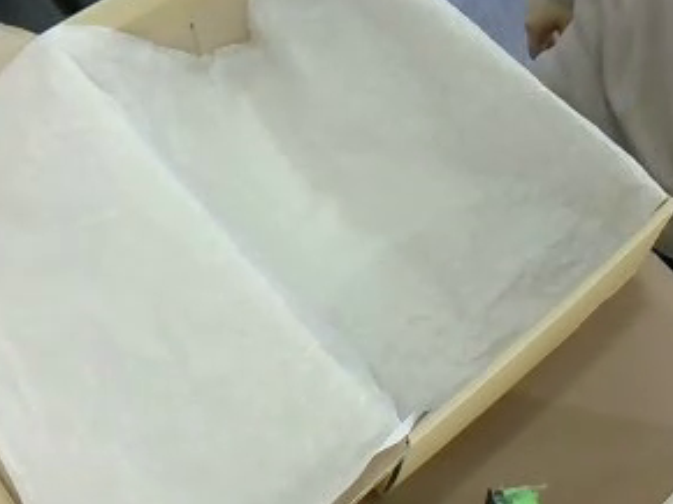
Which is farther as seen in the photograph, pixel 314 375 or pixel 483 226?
pixel 483 226

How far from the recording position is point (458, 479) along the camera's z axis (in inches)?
18.81

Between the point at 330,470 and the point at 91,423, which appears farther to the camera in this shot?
the point at 91,423

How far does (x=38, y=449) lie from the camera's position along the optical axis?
446 mm

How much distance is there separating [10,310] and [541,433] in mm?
326

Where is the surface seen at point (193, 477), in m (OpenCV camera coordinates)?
(-0.070, 0.112, 0.402)

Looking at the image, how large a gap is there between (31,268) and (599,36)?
474mm

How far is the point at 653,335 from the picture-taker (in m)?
0.528

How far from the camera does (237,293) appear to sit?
407 millimetres

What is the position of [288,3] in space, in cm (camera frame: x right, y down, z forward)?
(-3.2, -17.7, 58.1)

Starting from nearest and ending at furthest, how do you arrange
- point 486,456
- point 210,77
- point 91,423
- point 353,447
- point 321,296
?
point 353,447 < point 91,423 < point 486,456 < point 321,296 < point 210,77

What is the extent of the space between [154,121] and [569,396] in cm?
30.7

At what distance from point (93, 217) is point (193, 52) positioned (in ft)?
0.619

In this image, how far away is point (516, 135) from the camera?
0.516 meters

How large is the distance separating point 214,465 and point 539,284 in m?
0.248

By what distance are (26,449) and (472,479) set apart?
26.0cm

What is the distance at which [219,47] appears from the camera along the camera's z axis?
23.79 inches

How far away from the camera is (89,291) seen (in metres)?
0.442

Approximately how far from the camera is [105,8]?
0.497 meters

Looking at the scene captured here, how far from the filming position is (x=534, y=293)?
0.536m

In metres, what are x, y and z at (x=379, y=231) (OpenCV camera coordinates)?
(0.029, -0.014, 0.555)

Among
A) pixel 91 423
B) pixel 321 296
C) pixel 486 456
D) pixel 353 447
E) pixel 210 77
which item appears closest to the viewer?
pixel 353 447
